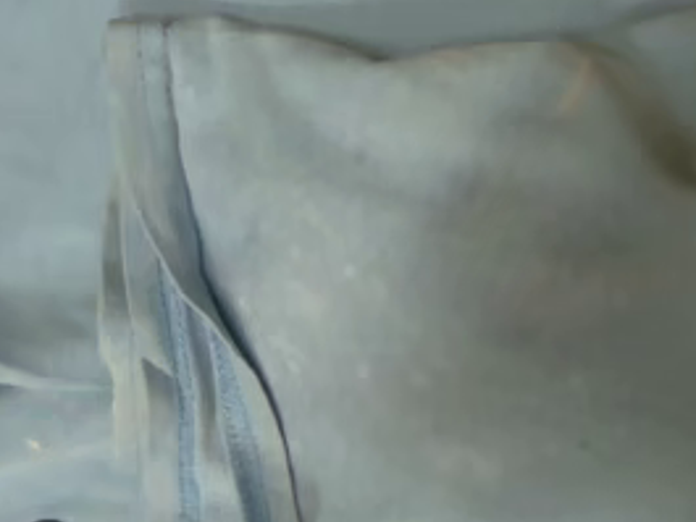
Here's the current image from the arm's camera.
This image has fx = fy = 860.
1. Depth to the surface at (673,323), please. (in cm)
~21.5cm
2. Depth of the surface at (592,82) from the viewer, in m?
~0.204m
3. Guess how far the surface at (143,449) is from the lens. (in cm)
~26.8cm
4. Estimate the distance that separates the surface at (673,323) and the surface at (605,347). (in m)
~0.018m
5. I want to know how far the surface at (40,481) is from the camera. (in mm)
~284mm
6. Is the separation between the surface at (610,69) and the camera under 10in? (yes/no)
yes
